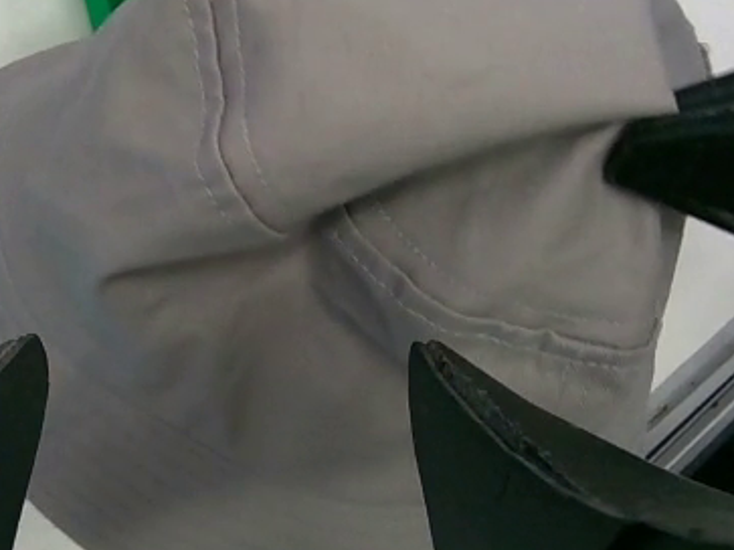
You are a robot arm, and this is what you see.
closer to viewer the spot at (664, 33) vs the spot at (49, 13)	The spot at (664, 33).
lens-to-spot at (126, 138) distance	156 mm.
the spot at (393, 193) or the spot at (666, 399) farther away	The spot at (666, 399).
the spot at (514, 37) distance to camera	146 mm.
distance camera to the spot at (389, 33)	142 mm.
